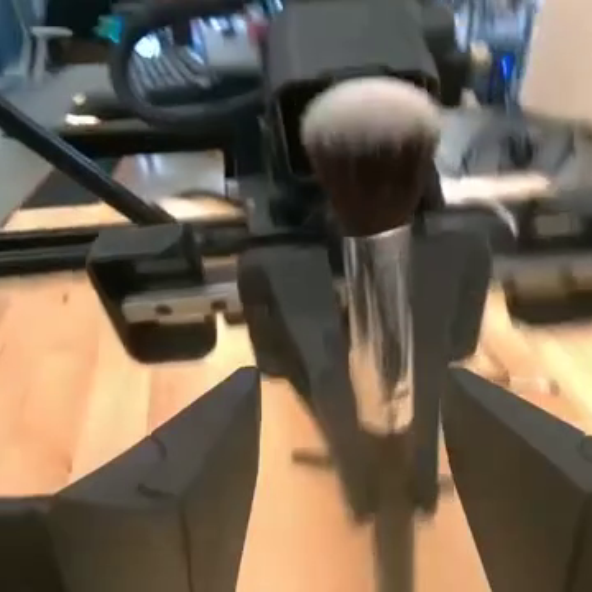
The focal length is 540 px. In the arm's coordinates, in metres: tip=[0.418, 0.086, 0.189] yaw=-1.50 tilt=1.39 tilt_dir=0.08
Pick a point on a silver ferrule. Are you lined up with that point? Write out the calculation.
Silver ferrule: at (377, 255)
Where the gripper would land, going straight down: (352, 488)
Error right in the picture ≈ 0.005 m
Error up in the picture ≈ 0.012 m
Picture right, in the arm's axes = (cos(yaw), sin(yaw)) = (cos(-1.50), sin(-1.50)) = (0.071, -0.997)
Picture up, in the arm's axes = (-sin(yaw), cos(yaw)) = (0.997, 0.071)
Move = error right × picture right + error up × picture up = 0.005 × (0.071, -0.997) + 0.012 × (0.997, 0.071) = (0.012, -0.004) m
New position = tip + move = (0.418, 0.086) + (0.012, -0.004) = (0.430, 0.082) m
Length of the move = √(0.012² + (-0.004)²) = 0.013 m
Lined up (within 0.02 m)? 0.013 < 0.02, so yes
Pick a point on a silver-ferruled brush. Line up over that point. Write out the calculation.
Silver-ferruled brush: at (372, 120)
Where the gripper would land, going straight down: (352, 488)
Error right in the picture ≈ 0.003 m
Error up in the picture ≈ 0.012 m
Picture right, in the arm's axes = (cos(yaw), sin(yaw)) = (cos(-1.50), sin(-1.50)) = (0.071, -0.997)
Picture up, in the arm's axes = (-sin(yaw), cos(yaw)) = (0.997, 0.071)
Move = error right × picture right + error up × picture up = 0.003 × (0.071, -0.997) + 0.012 × (0.997, 0.071) = (0.012, -0.002) m
New position = tip + move = (0.418, 0.086) + (0.012, -0.002) = (0.430, 0.084) m
Length of the move = √(0.012² + (-0.002)²) = 0.012 m
Lined up to begin with (within 0.02 m)? 0.012 < 0.02, so yes
